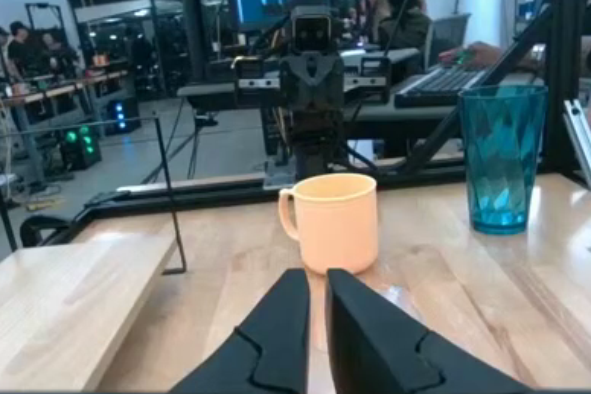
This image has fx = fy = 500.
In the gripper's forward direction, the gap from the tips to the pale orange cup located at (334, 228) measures 34.8 cm.
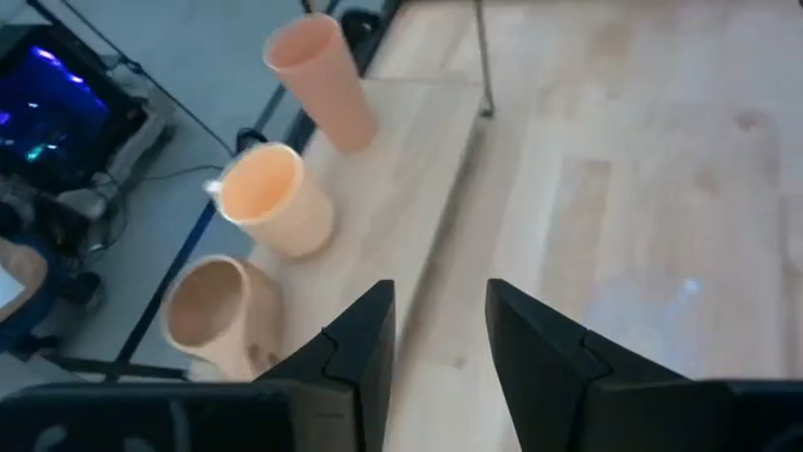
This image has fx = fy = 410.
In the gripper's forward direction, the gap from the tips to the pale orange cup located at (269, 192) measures 28.3 cm.
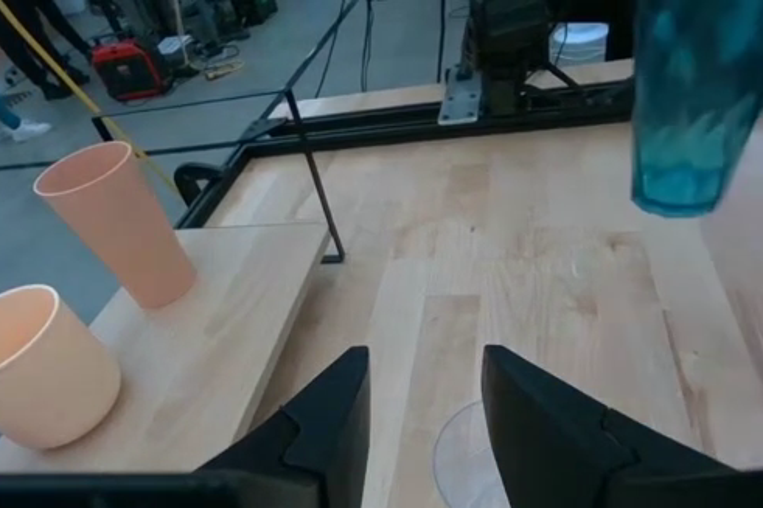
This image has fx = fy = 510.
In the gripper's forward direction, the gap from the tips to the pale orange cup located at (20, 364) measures 16.5 cm.
